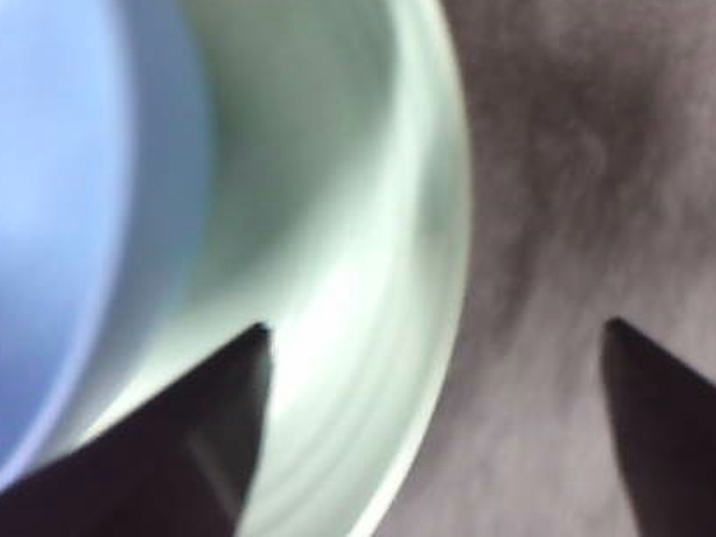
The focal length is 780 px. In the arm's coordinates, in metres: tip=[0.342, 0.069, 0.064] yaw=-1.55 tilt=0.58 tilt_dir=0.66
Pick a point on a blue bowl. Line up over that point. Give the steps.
Blue bowl: at (39, 161)
Where the gripper would land: (510, 318)
Offset right in the picture: about -0.118 m
Offset up in the picture: about 0.033 m
Picture right, in the arm's axes = (cos(yaw), sin(yaw)) = (cos(-1.55), sin(-1.55)) = (0.021, -1.000)
Picture up, in the arm's axes = (-sin(yaw), cos(yaw)) = (1.000, 0.021)
Move = offset right * picture right + offset up * picture up = -0.118 * (0.021, -1.000) + 0.033 * (1.000, 0.021) = (0.031, 0.119) m
Goal = tip + move = (0.342, 0.069) + (0.031, 0.119) = (0.373, 0.188) m
Length of the move = sqrt(0.031^2 + 0.119^2) = 0.123 m
Lined up already (within 0.02 m)? 0.123 >= 0.02, so no
